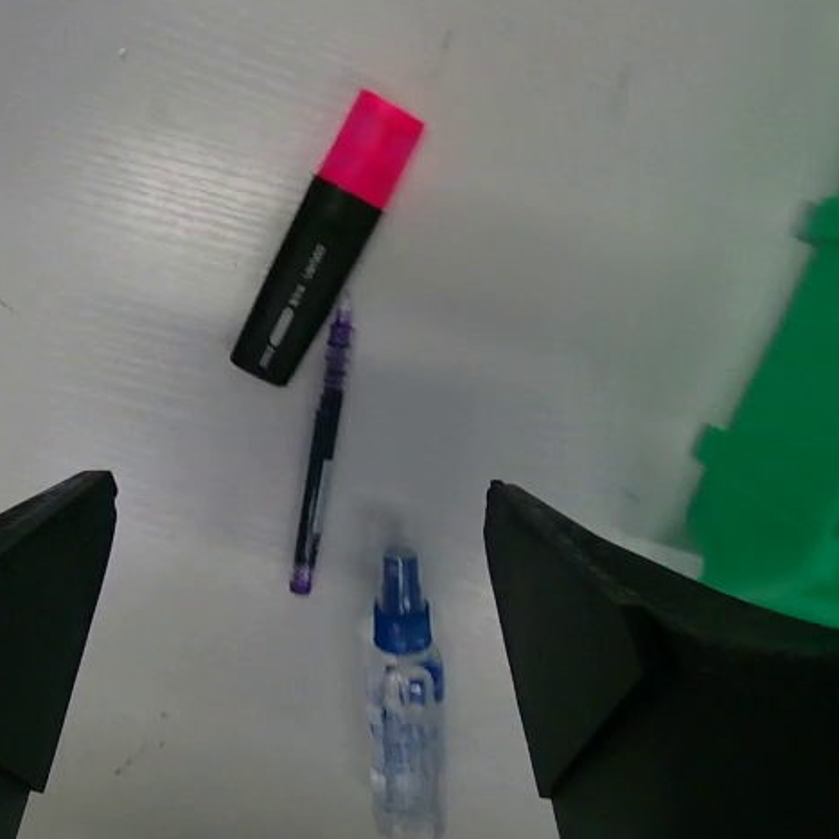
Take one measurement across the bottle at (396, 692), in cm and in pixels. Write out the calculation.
True size ≈ 3.1 cm
Edges: (367, 692), (442, 692)
Size in pixels = 442 - 367 = 75 px
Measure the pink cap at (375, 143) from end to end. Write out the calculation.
True size ≈ 3.2 cm
Edges: (350, 192), (395, 106)
Size in pixels = √((395 - 350)² + (192 - 106)²) = 97 px
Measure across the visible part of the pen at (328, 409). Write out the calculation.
True size ≈ 11.9 cm
Edges: (299, 594), (346, 297)
Size in pixels = √((346 - 299)² + (594 - 297)²) = 301 px
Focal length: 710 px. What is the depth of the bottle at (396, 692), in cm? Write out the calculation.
Depth = focal length × true size / size in pixels = 710 × 3.1 / 75 = 29.3 cm
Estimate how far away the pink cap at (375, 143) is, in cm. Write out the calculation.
Depth = focal length × true size / size in pixels = 710 × 3.2 / 97 = 23.4 cm
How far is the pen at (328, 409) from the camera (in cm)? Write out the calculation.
Depth = focal length × true size / size in pixels = 710 × 11.9 / 301 = 28.1 cm
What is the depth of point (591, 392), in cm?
27.3
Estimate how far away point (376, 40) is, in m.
0.242
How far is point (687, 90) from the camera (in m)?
0.247
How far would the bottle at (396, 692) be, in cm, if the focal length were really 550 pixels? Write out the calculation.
Depth = focal length × true size / size in pixels = 550 × 3.1 / 75 = 22.7 cm
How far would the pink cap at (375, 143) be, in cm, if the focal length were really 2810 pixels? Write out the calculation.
Depth = focal length × true size / size in pixels = 2810 × 3.2 / 97 = 92.7 cm
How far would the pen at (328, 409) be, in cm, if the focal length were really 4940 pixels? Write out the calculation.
Depth = focal length × true size / size in pixels = 4940 × 11.9 / 301 = 195.3 cm
